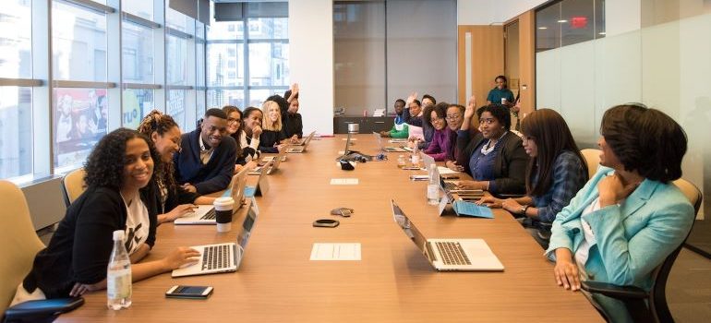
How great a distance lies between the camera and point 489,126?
3928 millimetres

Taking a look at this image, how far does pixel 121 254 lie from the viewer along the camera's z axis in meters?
1.58

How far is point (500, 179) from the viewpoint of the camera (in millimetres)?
3748

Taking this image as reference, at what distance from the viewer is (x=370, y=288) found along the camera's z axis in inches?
67.7

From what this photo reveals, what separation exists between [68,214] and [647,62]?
455 cm

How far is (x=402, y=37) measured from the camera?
11281 mm

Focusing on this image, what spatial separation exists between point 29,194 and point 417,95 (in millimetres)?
7754

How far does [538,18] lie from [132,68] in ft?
18.4

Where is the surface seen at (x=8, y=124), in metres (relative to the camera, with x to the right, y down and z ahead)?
(-3.14, -0.34, 5.23)

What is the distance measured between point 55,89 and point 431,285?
5279mm

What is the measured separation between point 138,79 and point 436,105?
14.2 ft

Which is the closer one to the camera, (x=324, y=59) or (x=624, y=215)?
(x=624, y=215)

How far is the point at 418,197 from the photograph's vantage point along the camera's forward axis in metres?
3.23

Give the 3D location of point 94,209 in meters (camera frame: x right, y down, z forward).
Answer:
(-0.77, 0.14, 1.71)

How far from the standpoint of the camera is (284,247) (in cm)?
220

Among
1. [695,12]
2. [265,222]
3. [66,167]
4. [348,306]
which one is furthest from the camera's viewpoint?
[66,167]

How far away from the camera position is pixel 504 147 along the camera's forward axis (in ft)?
12.9

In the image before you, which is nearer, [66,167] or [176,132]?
[176,132]

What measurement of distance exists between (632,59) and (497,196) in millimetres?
2293

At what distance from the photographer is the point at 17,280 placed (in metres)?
1.94

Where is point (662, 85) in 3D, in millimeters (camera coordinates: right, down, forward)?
(2424, -602, 4555)

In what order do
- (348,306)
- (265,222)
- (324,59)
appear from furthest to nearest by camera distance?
(324,59), (265,222), (348,306)
